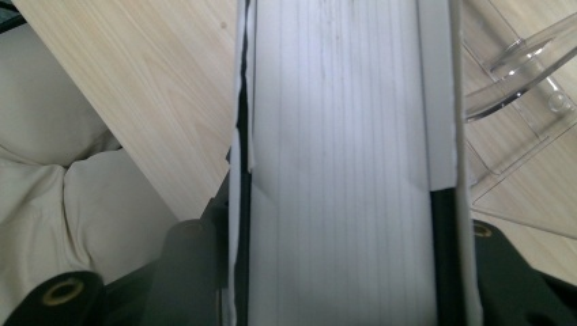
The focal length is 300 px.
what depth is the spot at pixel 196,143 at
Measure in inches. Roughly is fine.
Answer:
about 11 in
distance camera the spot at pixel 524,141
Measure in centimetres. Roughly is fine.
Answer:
about 27 cm
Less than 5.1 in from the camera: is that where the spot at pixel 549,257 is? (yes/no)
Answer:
no
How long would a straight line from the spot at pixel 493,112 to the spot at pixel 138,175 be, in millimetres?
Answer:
about 409 mm
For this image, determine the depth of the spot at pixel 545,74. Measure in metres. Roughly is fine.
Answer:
about 0.27 m
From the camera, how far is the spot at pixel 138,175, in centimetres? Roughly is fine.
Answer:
about 39 cm
